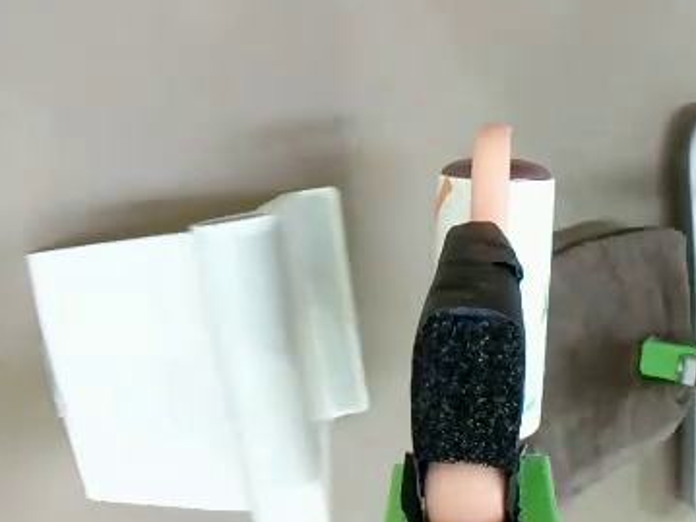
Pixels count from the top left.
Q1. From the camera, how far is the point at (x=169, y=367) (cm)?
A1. 24

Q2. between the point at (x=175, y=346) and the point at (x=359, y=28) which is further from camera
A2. point at (x=359, y=28)

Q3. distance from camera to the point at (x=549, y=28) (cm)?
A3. 41

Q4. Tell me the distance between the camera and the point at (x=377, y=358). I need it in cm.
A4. 35

